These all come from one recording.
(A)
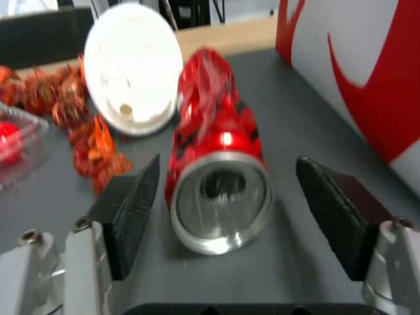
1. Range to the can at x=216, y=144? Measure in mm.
The estimated depth of the can at x=216, y=144 from the camera is 103 mm.
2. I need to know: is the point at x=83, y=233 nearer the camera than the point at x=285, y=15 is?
Yes.
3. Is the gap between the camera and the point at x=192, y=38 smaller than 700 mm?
Yes.
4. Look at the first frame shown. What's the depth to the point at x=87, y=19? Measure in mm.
Along the camera's viewing axis, the point at x=87, y=19 is 510 mm out.
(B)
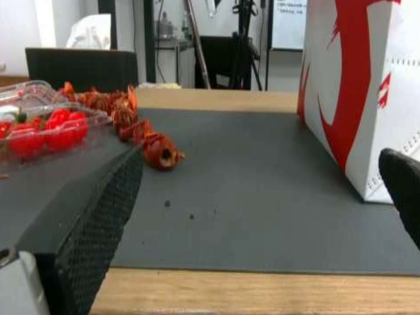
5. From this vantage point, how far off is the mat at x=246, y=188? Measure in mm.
As far as I can tell, the mat at x=246, y=188 is 280 mm from the camera.
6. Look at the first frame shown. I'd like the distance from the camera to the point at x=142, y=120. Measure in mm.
The point at x=142, y=120 sits 210 mm from the camera.
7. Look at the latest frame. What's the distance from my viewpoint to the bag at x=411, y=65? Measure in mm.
The bag at x=411, y=65 sits 217 mm from the camera.
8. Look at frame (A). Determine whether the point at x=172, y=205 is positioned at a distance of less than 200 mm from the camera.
Yes.
